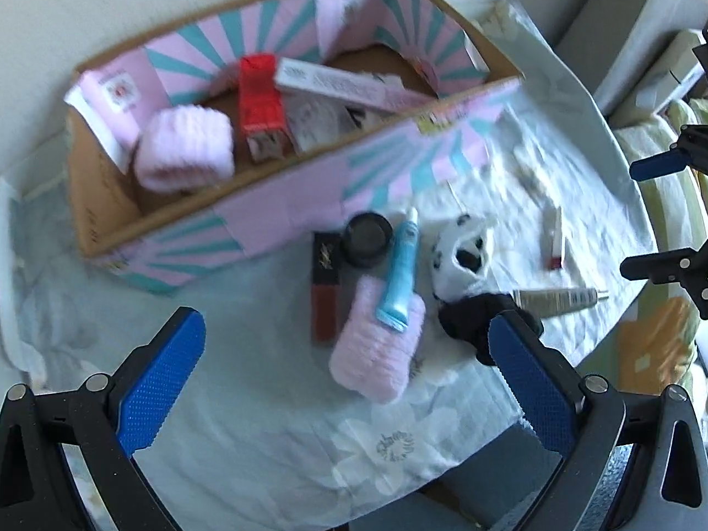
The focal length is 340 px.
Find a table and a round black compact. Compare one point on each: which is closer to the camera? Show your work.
Table: pixel (249, 440), depth ≈ 20.6 cm
Round black compact: pixel (367, 239), depth ≈ 24.7 cm
Comparison: 20.6 < 24.7
Closer to the camera: table
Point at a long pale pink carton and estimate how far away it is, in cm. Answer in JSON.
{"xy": [348, 85], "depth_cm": 25.0}
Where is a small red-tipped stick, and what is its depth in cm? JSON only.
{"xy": [557, 246], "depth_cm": 27.9}
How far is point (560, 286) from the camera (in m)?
0.273
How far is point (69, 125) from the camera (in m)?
0.163
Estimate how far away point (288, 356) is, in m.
0.235
